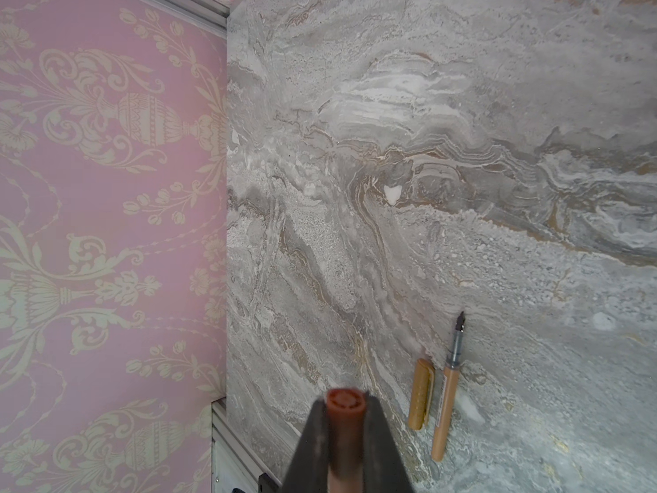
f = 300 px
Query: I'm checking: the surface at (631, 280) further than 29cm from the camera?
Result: nope
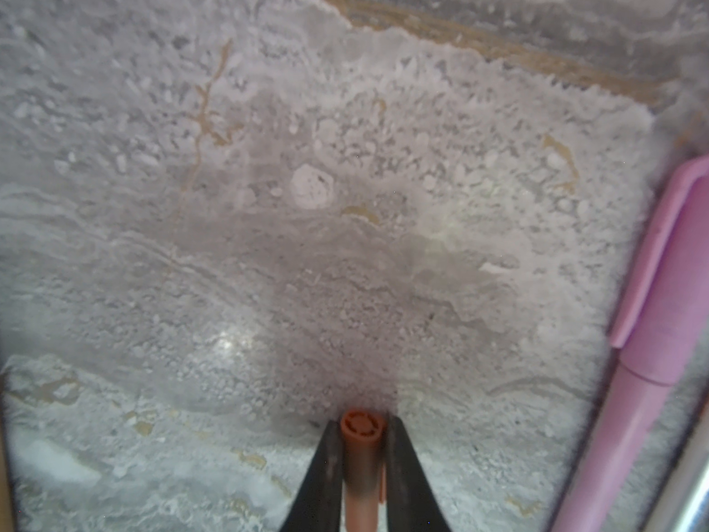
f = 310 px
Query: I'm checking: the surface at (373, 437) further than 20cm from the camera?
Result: nope
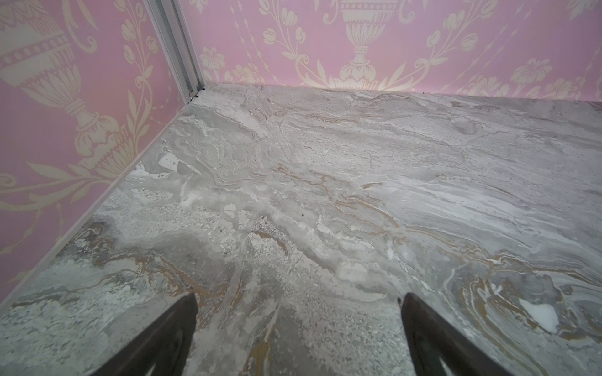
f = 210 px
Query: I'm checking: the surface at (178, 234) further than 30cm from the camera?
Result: nope
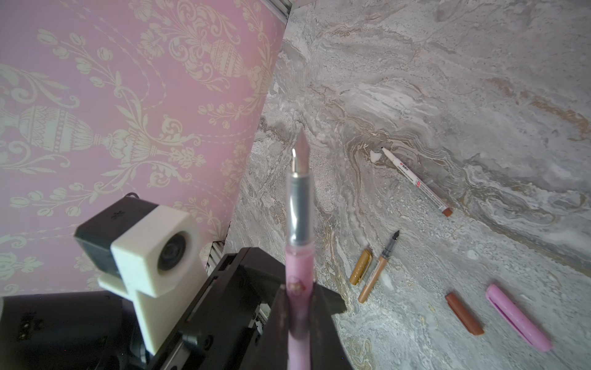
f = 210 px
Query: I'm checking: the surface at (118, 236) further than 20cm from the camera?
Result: nope
